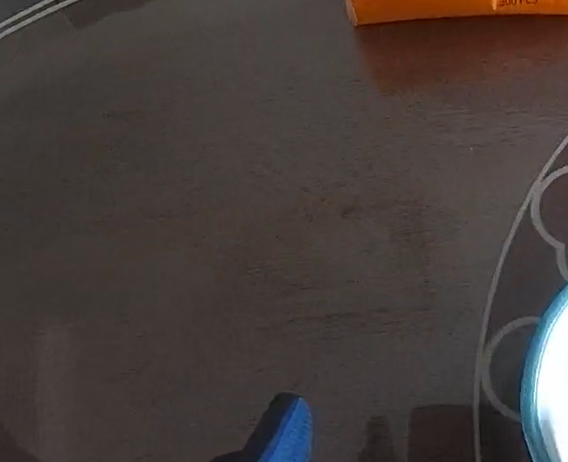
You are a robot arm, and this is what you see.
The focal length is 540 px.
Pixel (498, 302) appears at a camera distance of 0.163 m.
The range from the camera to pixel (111, 360) is 0.204 m.
The z-distance from the camera to pixel (109, 330) is 0.209 m.
Seen from the camera, pixel (550, 174) lies at a depth of 0.172 m.
